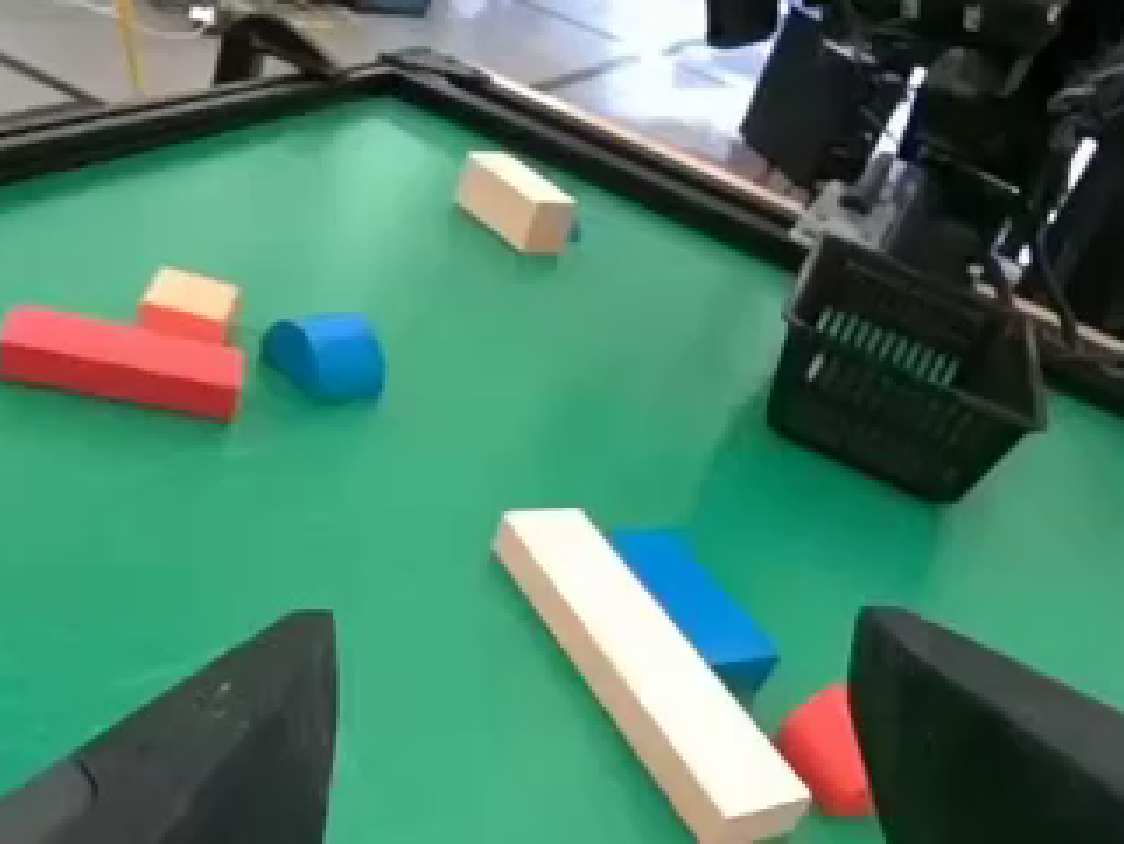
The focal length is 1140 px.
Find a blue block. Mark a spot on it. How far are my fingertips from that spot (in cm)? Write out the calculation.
Where the fingertips would meet: at (587, 675), depth ~ 11.0 cm
Blue block: at (698, 607), depth ~ 33.9 cm
Forward = object depth - fingertip depth = 33.9 - 11.0 = 22.9 cm
Right of the fingertips ~ 5.4 cm
Down from the fingertips ~ 2.0 cm
Total distance = sqrt(forward**2 + right**2 + down**2) = sqrt(22.9**2 + 5.4**2 + 2.0**2) = 23.6 cm
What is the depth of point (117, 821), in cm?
6.5
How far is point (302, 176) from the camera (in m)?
0.576
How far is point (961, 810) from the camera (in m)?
0.084
